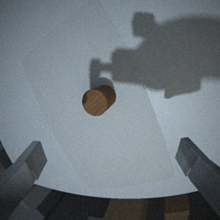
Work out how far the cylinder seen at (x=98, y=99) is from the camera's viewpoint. 16.7 cm
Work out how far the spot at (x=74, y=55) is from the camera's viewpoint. 20.7 cm
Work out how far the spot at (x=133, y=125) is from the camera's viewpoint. 21.5 cm
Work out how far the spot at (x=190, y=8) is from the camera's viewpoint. 12.9 cm
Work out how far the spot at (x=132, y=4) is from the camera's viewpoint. 15.5 cm
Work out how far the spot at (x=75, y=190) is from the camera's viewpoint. 33.6 cm
